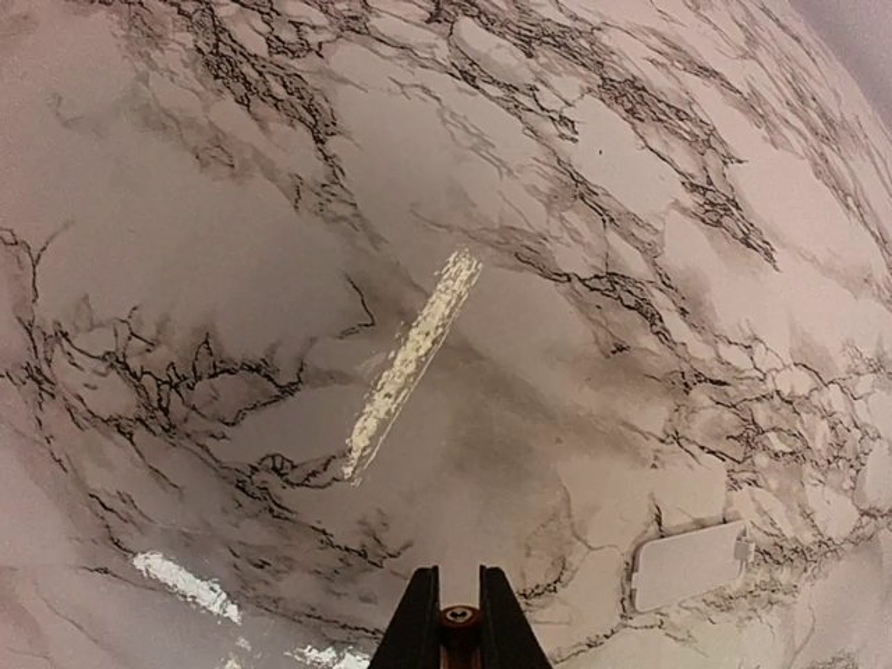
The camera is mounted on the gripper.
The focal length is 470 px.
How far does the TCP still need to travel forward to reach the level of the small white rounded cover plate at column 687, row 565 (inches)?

1.6 inches

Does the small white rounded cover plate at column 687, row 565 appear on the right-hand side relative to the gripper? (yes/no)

yes

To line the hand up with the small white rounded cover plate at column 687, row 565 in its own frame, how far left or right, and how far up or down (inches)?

3.5 inches to the right, then 2.1 inches down

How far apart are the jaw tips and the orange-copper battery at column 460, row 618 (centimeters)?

1.3 centimeters

